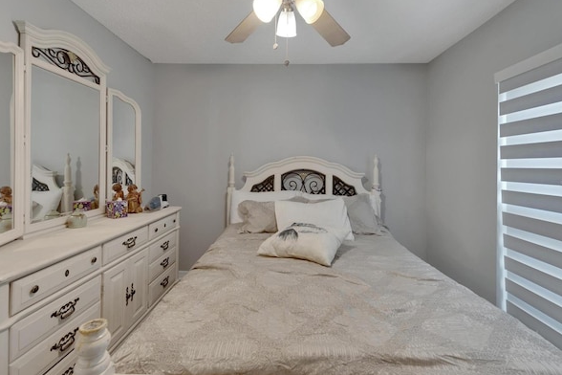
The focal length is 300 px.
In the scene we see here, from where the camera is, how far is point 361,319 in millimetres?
1165

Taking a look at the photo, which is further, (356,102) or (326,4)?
(356,102)

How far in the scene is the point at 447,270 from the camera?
9.44 feet

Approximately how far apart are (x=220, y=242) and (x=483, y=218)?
2.09 metres

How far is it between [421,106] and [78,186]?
3.28 meters

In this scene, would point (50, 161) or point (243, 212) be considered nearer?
point (50, 161)

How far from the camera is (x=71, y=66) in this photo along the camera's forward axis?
2082 mm

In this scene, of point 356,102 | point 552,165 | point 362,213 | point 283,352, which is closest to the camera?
point 283,352

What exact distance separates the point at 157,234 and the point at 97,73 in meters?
1.34

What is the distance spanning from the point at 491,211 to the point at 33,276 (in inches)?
112

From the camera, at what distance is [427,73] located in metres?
3.21

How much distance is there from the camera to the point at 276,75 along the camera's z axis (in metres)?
3.28

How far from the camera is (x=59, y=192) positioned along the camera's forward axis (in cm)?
201

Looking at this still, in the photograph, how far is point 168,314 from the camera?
1.19 metres

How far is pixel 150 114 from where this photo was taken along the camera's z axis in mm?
3333

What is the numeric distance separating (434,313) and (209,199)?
2.61 meters

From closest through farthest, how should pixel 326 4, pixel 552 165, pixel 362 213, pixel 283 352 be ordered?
pixel 283 352 < pixel 552 165 < pixel 326 4 < pixel 362 213

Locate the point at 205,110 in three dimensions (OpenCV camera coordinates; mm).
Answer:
(-829, -853, 3346)

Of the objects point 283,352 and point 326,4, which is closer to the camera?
point 283,352

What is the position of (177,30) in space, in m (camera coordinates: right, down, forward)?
(-0.86, -1.31, 2.51)

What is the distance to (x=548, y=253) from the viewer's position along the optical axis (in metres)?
1.74

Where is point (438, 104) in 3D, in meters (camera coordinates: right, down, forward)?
(1.60, -0.84, 3.02)

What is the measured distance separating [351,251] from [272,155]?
156 cm
